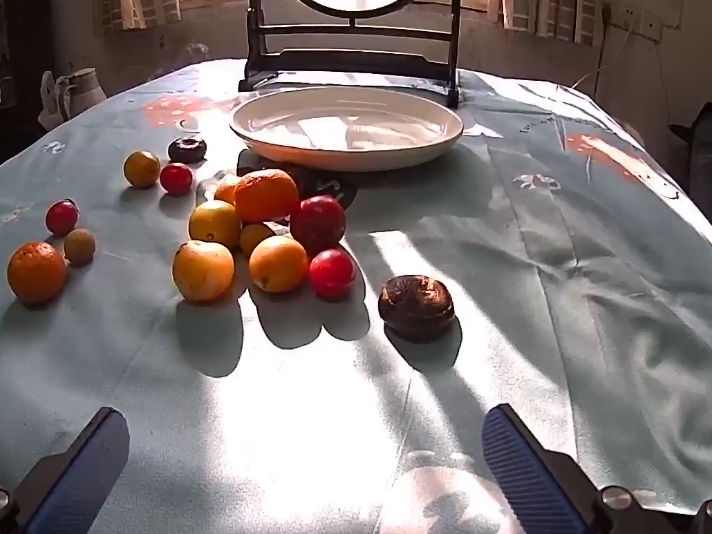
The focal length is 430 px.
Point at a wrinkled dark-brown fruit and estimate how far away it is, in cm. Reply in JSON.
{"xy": [414, 303], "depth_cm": 22.6}
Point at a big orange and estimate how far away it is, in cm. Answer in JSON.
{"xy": [37, 269], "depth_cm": 25.2}
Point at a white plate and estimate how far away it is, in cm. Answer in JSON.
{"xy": [333, 129], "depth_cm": 47.5}
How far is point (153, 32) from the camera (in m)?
1.271
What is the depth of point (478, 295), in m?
0.252
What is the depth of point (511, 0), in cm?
79.3
